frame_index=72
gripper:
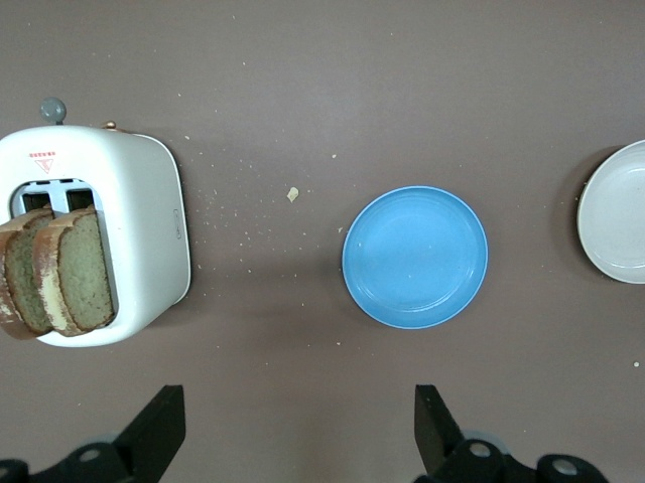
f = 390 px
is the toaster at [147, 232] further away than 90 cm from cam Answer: no
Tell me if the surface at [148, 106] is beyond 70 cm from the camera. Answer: no
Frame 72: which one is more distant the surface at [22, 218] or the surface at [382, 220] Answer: the surface at [382, 220]
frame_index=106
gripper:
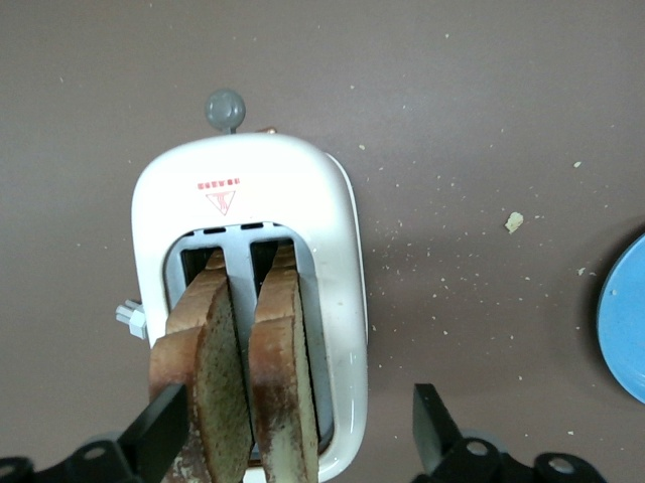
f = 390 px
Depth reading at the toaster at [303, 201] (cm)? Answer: 21.6 cm
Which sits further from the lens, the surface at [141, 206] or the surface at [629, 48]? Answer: the surface at [629, 48]
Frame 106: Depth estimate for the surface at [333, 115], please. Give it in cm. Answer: 36.2 cm
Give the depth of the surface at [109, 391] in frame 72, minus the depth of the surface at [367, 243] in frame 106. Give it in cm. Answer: 20.0 cm
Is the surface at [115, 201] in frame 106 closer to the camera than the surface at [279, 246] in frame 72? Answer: yes
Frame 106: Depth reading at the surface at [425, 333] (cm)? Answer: 38.8 cm
